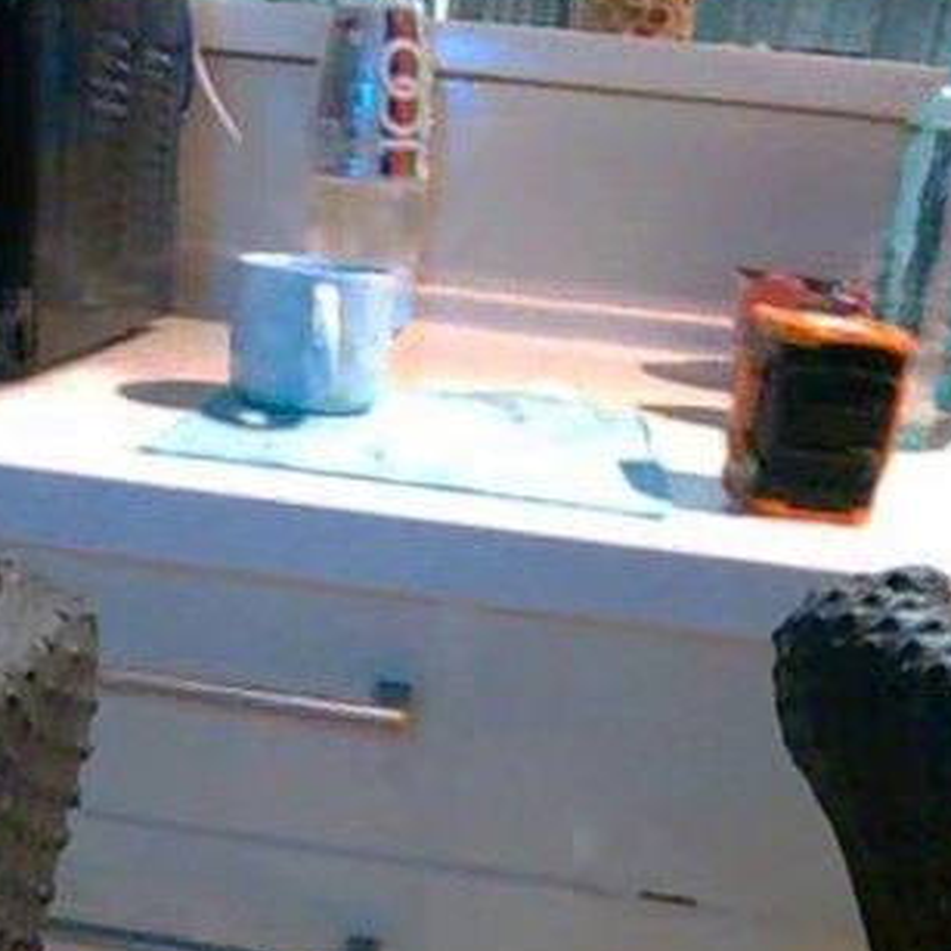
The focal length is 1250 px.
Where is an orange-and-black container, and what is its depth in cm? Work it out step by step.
Position in the image: (819, 413)
Opposite edges: (733, 386), (901, 417)
Span in pixels = sqrt((901 - 733)**2 + (417 - 386)**2) = 171 px
Physical span ~ 6.9 cm
Depth = focal length * physical span / span in pixels = 1250 * 6.9 / 171 = 50.4 cm
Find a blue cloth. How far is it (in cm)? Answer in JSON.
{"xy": [438, 444], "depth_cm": 57.3}
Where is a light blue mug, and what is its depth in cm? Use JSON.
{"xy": [311, 336], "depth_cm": 59.5}
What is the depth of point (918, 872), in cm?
8.1
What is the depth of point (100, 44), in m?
0.672
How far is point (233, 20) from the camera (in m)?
0.877
